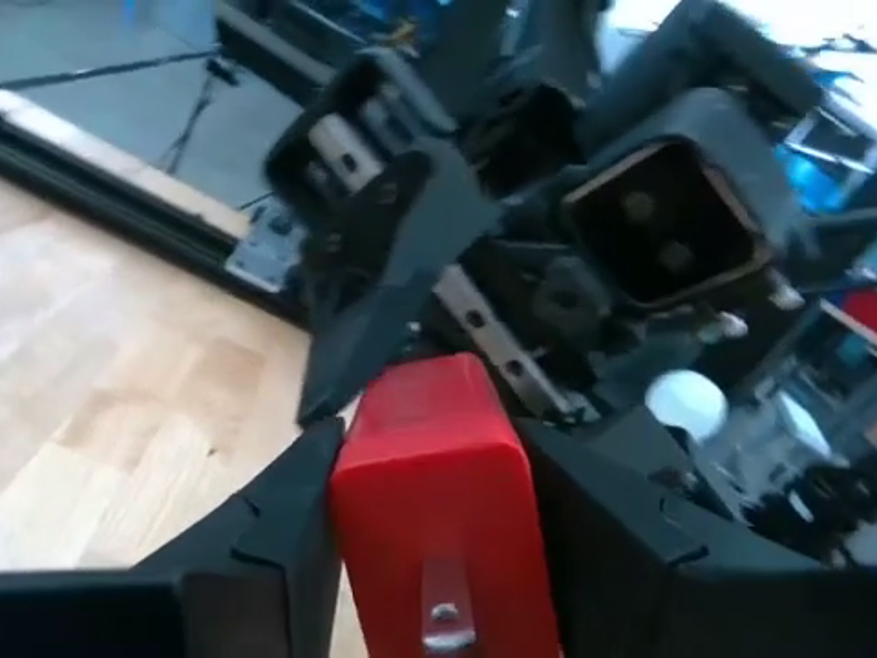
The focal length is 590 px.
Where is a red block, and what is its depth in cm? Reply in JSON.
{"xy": [433, 477], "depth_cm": 8.1}
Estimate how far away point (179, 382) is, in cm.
39.7
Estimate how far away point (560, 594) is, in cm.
8.5
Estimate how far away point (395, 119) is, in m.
0.171
